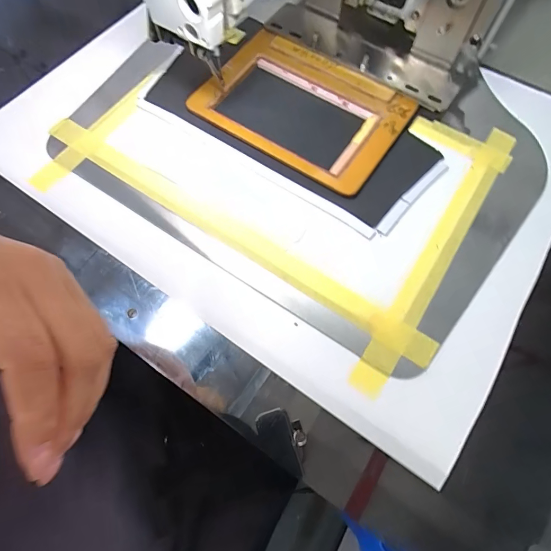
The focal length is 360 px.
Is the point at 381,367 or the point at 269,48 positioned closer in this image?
the point at 381,367

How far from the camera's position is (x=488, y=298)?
29.3 centimetres

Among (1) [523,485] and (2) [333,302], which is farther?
(1) [523,485]

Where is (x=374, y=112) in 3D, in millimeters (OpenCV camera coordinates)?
(99, -163, 362)

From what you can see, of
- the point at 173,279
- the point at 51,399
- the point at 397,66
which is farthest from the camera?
the point at 397,66

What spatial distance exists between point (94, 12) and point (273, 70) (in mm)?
312

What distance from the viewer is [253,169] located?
34.1cm

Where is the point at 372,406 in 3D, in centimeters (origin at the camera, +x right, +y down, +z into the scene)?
(7.0, 9.4, 26.1)

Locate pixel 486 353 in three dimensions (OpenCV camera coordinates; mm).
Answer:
(159, 59, 273)

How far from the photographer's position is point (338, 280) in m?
0.300

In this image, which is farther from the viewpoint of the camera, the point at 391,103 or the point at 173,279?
the point at 391,103

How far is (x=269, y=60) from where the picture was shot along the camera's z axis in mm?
390

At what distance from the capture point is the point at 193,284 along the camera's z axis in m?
0.303

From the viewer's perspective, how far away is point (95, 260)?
1.011ft

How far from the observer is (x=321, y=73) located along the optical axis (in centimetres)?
38.0

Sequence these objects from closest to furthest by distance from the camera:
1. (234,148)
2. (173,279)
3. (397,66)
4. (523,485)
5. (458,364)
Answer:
(458,364) < (173,279) < (234,148) < (397,66) < (523,485)

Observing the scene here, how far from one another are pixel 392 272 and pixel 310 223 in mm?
81

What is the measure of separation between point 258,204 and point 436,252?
16.0 centimetres

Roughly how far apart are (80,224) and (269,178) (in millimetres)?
174

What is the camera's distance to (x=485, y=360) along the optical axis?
27.2cm

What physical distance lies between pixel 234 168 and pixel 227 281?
0.114 m

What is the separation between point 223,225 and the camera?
317 mm

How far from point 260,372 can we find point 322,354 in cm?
5.0
